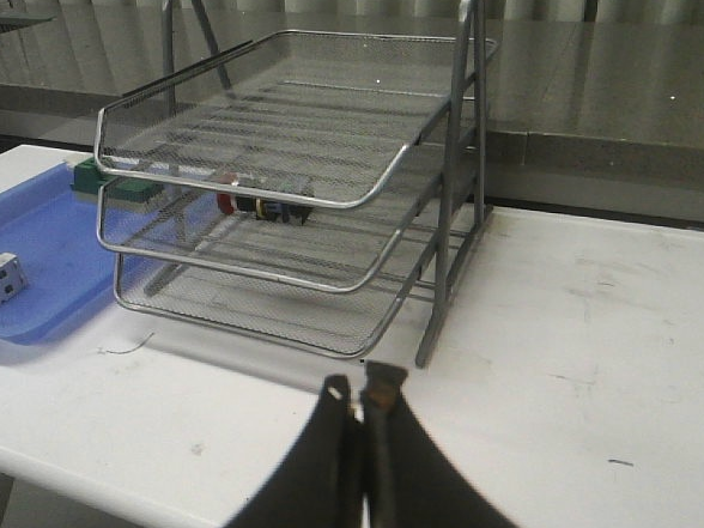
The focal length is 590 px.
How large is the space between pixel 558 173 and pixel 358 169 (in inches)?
12.77

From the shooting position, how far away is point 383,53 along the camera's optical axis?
2.169ft

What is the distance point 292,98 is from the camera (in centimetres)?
59.0

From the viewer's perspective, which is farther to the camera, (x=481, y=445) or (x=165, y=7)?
(x=165, y=7)

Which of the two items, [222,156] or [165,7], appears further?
[165,7]

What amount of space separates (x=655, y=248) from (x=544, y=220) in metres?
0.12

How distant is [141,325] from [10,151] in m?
0.57

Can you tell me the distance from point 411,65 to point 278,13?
31.30 inches

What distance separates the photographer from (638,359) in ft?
1.57

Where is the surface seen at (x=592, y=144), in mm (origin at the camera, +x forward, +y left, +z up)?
(629, -255, 127)

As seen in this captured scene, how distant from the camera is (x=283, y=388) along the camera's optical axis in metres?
0.47

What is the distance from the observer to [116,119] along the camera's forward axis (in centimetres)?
49.3

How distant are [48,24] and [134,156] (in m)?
1.06

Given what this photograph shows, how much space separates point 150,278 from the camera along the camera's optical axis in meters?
0.59

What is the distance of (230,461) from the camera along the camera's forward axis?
40.9 cm

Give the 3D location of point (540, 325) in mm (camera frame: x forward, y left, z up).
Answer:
(520, -165, -53)

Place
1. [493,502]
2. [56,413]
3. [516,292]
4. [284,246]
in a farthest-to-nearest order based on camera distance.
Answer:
[284,246], [516,292], [56,413], [493,502]

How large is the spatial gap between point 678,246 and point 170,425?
52.2cm

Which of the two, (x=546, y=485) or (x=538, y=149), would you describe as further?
(x=538, y=149)

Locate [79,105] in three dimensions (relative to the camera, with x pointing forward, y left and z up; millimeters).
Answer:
(874, 402, 233)

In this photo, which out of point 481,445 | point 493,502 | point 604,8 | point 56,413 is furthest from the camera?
point 604,8

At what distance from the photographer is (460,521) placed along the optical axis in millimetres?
67

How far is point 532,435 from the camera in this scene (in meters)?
0.42
